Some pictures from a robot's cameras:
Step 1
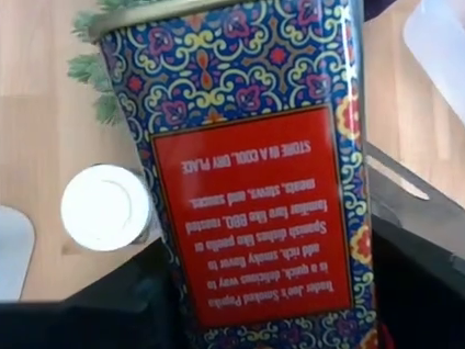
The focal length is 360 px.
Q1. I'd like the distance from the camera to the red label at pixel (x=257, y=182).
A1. I'd say 61 millimetres.

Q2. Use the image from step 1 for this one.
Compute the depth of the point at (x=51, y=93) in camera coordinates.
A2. That's 291 millimetres.

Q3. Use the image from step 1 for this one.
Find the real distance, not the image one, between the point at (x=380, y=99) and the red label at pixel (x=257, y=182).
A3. roughly 280 millimetres

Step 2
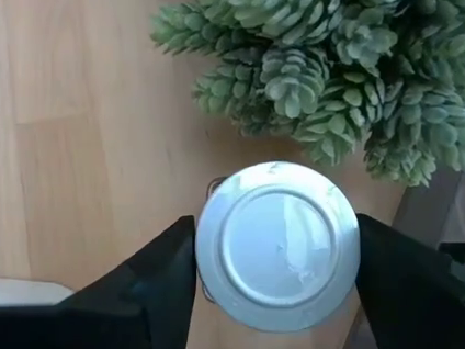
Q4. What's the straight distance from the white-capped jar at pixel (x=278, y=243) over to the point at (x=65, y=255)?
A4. Roughly 147 millimetres in a straight line.

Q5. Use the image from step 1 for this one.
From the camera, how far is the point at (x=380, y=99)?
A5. The camera is 303 millimetres from the point at (x=380, y=99).

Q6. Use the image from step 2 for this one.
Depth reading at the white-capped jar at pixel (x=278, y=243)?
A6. It's about 93 millimetres away.

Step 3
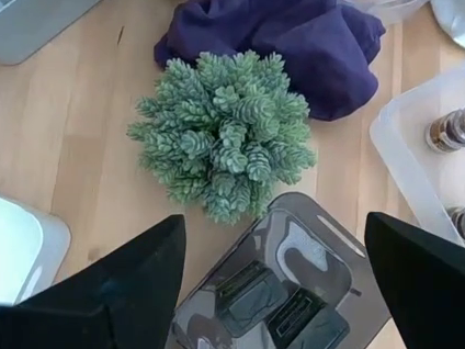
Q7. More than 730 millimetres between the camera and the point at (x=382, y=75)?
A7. no

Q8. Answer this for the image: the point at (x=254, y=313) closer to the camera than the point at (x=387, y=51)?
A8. yes

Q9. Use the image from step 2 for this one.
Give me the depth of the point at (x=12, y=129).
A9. 203 millimetres, roughly.

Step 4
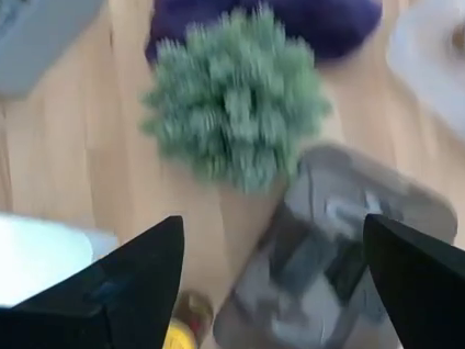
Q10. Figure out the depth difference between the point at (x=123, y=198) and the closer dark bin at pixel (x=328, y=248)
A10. Around 105 millimetres deeper.

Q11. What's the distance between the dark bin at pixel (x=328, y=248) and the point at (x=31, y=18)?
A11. Straight line: 360 millimetres.

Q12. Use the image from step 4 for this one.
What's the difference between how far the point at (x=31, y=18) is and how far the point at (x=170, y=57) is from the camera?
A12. Roughly 65 millimetres.

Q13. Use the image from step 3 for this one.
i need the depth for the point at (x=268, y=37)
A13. Somewhere near 350 millimetres.

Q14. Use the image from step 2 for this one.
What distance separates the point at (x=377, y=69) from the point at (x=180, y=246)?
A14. They're about 78 millimetres apart.

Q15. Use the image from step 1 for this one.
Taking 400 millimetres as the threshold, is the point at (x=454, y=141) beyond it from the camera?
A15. no

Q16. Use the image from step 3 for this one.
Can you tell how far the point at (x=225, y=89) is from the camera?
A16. Somewhere near 274 millimetres.

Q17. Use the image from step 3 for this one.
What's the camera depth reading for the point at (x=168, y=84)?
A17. Somewhere near 297 millimetres.

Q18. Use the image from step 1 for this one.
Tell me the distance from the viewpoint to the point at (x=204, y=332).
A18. Approximately 69 millimetres.

